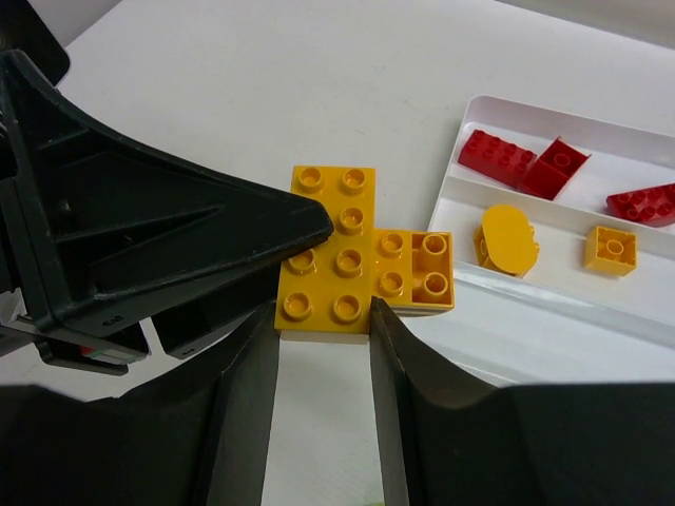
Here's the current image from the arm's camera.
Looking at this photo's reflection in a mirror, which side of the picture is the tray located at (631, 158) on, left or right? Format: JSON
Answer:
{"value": "left"}
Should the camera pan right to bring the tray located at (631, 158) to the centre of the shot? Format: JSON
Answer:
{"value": "yes"}
